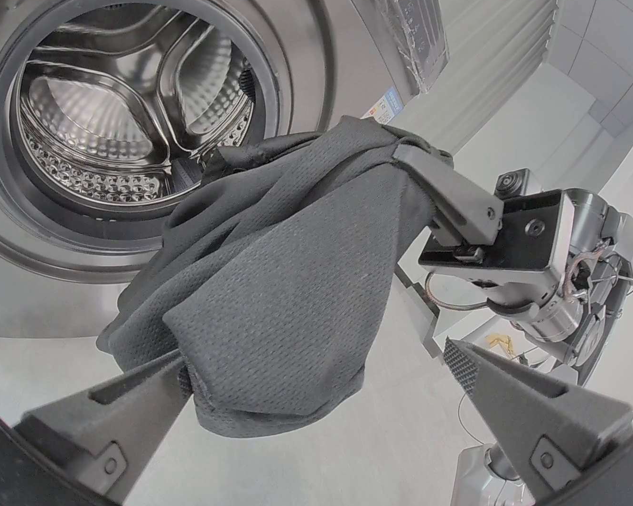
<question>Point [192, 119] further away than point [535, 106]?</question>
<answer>no</answer>
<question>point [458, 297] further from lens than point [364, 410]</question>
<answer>yes</answer>
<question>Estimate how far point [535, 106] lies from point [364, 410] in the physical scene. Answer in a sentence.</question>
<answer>The actual distance between point [364, 410] and point [535, 106] is close to 291.8 centimetres.</answer>
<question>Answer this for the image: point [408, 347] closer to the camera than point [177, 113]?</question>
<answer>no</answer>
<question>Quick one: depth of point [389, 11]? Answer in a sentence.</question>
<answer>In camera coordinates, point [389, 11] has a depth of 17.9 centimetres.</answer>
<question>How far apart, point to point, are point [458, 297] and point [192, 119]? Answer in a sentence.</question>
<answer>The distance from point [458, 297] to point [192, 119] is 248.9 centimetres.</answer>
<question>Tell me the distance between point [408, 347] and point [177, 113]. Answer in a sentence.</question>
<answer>A string stretched from point [408, 347] to point [177, 113] would measure 164.5 centimetres.</answer>
